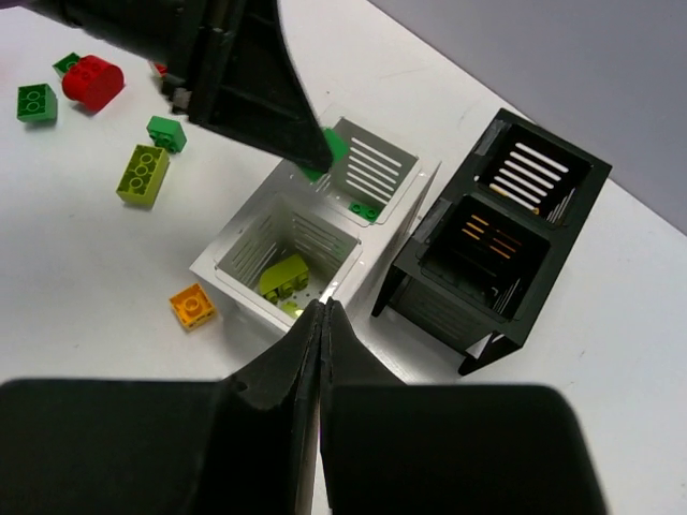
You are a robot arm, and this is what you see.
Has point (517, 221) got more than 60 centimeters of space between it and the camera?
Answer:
nope
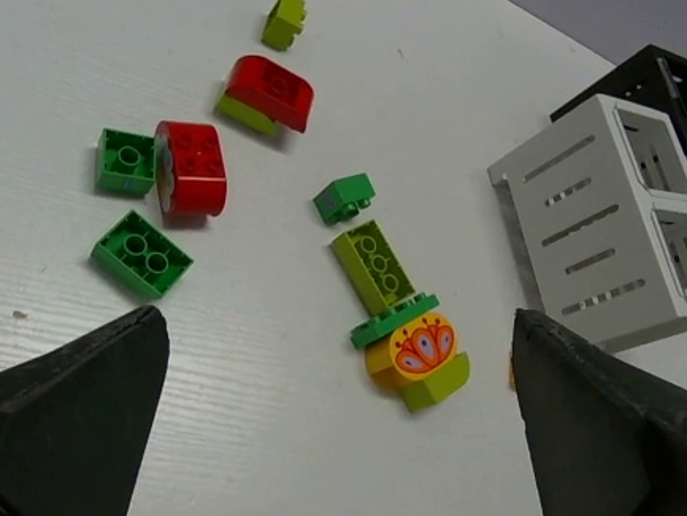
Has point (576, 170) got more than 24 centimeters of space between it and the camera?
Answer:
yep
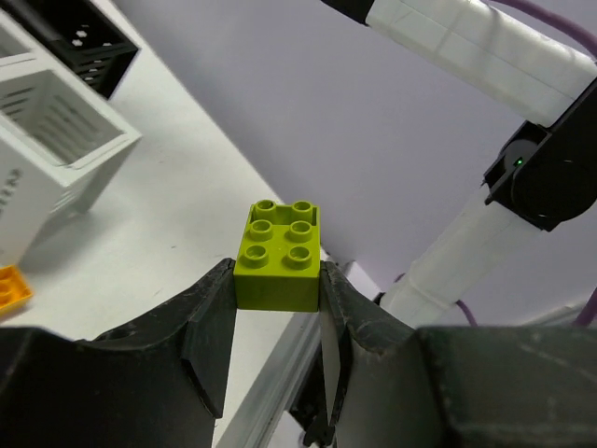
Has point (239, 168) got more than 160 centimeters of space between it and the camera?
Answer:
nope
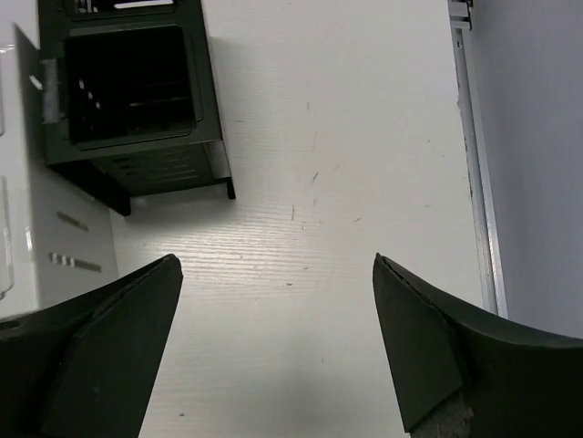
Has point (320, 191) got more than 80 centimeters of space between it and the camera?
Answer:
nope
